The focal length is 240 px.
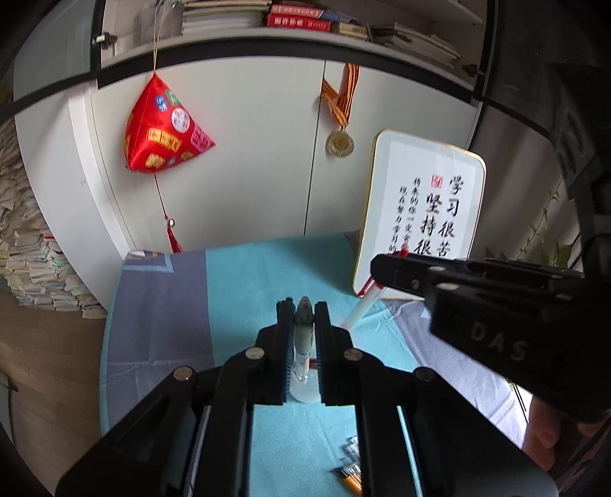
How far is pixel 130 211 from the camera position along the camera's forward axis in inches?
18.99

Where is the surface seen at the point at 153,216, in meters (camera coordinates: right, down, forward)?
(-0.406, -0.088, 0.518)

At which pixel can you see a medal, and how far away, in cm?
[340, 143], 51.4 cm

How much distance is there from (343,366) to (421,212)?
281 millimetres

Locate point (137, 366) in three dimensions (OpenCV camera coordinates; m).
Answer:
(-0.220, 0.152, 0.216)

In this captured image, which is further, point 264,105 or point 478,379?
point 264,105

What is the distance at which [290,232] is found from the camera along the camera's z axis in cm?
68.4

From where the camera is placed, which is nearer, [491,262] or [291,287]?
[491,262]

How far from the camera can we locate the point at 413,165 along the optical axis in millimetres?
276

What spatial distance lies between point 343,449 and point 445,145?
0.41m

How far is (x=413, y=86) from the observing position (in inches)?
17.26

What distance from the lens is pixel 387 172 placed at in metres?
0.28

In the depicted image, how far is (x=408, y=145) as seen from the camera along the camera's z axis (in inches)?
10.54

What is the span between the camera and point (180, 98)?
344mm

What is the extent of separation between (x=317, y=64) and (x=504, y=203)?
2.253 feet

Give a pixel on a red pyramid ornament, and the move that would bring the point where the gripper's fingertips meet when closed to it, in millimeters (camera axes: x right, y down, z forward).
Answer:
[164, 130], offset (-234, -231, 166)

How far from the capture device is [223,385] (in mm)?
60

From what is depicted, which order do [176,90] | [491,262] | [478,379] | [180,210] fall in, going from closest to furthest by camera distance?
[491,262], [478,379], [176,90], [180,210]

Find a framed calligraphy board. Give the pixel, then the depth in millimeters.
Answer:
(424, 207), 295 millimeters

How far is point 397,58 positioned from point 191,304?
2.196 feet
